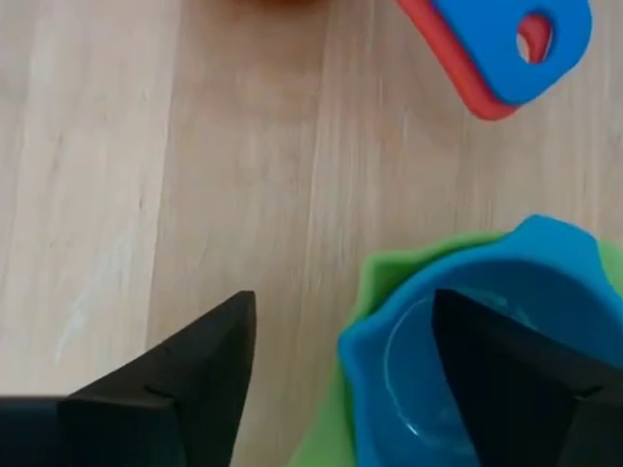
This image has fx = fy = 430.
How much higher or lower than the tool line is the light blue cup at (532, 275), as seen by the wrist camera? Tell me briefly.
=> 0.6 inches up relative to the gripper axis.
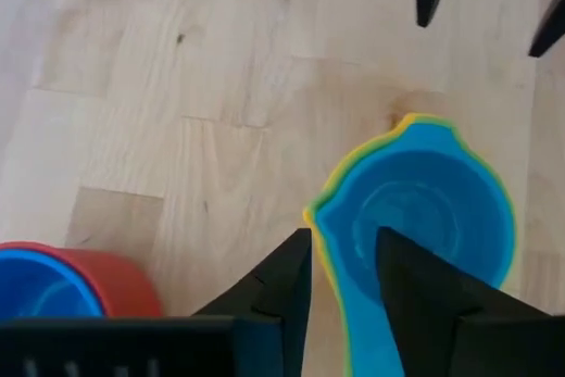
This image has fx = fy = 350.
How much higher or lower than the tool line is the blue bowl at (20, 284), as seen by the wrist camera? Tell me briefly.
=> 1.4 inches down relative to the gripper axis.
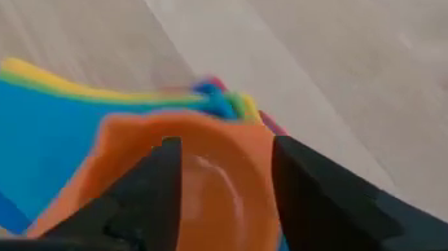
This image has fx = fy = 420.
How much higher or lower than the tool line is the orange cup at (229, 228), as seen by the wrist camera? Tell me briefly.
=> 1.0 inches down relative to the gripper axis.
